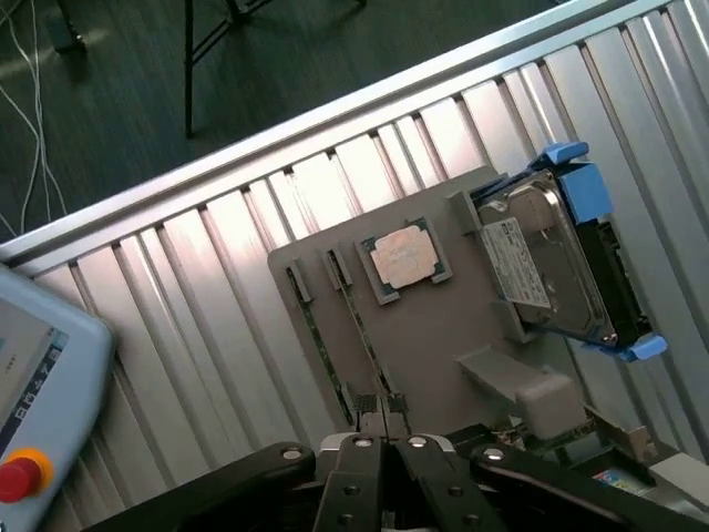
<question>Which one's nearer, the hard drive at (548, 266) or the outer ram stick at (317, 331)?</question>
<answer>That would be the hard drive.</answer>
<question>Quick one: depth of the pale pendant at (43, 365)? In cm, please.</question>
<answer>33.5 centimeters or so.</answer>
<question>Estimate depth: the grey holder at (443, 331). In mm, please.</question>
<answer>Somewhere near 365 millimeters.</answer>
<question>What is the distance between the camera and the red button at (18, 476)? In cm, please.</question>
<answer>31.4 centimeters, roughly.</answer>
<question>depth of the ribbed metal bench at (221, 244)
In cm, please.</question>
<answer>The depth is 37.4 centimeters.</answer>
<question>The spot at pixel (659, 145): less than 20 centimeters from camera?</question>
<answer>no</answer>
